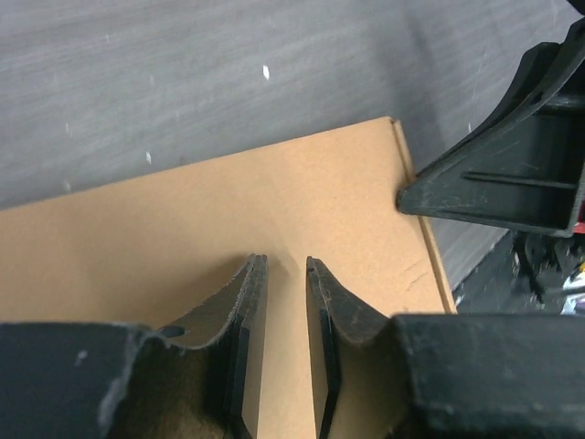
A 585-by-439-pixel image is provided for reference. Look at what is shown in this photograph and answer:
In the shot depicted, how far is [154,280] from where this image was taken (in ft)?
0.465

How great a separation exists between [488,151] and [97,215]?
0.605 ft

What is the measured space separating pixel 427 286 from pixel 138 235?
15.9 cm

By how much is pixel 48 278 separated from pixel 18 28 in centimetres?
9.8

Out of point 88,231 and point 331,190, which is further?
point 331,190

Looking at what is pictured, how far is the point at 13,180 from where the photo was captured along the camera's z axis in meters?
0.135

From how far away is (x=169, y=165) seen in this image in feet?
0.543

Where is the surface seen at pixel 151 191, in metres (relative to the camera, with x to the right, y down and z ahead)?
(-0.058, -0.012, 0.147)

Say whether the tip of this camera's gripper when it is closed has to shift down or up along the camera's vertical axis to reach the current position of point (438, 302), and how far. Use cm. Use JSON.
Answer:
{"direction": "down", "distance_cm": 3.0}

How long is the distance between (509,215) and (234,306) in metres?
0.162

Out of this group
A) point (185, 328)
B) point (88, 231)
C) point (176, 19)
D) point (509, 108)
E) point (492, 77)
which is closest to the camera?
point (185, 328)

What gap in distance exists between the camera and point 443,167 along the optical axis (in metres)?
0.189

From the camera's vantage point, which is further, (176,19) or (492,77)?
(492,77)

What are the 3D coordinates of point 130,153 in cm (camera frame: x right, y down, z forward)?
(-7.2, -3.0, 15.7)

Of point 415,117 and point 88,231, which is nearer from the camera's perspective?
point 88,231

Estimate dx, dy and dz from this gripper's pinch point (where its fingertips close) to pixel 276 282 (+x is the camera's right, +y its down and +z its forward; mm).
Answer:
(-4, 10, 15)

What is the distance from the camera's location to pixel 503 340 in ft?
0.110

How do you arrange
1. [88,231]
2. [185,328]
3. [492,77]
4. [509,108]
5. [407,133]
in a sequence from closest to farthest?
[185,328]
[88,231]
[509,108]
[407,133]
[492,77]

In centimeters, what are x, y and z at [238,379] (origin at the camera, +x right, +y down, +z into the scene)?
(-1.1, 3.3, 7.4)

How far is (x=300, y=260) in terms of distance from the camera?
0.172 m

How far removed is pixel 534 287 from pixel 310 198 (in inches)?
10.38

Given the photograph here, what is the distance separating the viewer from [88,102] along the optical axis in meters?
0.150

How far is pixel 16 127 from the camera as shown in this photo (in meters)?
0.136

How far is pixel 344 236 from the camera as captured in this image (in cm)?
18.5

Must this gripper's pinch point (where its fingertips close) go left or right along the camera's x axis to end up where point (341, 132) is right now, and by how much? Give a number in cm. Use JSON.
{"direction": "right", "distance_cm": 3.0}

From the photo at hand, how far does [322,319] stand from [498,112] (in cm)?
19.1

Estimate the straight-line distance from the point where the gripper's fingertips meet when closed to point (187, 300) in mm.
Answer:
42
